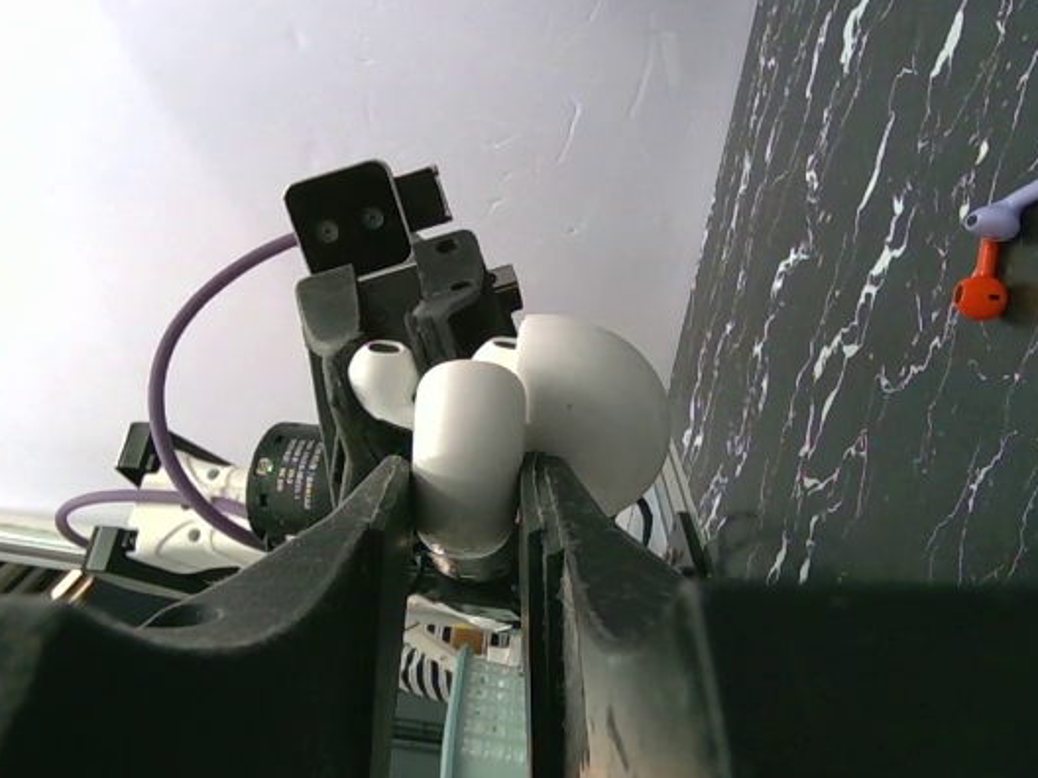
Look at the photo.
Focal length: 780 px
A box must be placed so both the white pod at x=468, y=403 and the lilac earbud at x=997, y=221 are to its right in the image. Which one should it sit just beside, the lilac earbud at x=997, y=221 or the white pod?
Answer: the white pod
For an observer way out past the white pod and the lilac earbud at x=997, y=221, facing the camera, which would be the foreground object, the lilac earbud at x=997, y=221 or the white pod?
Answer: the lilac earbud
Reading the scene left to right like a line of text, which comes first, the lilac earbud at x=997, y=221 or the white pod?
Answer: the white pod
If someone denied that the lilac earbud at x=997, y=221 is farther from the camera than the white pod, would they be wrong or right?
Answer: wrong
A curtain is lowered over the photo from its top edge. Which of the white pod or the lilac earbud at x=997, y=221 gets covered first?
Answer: the lilac earbud
